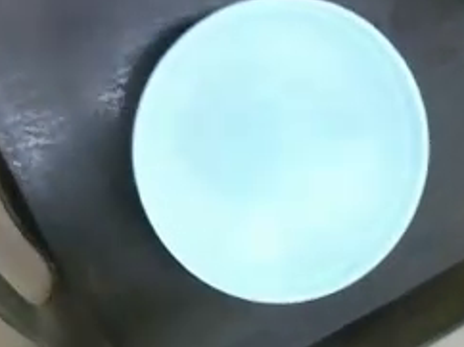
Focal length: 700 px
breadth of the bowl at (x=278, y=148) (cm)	11.4
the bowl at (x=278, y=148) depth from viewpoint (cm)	24.9
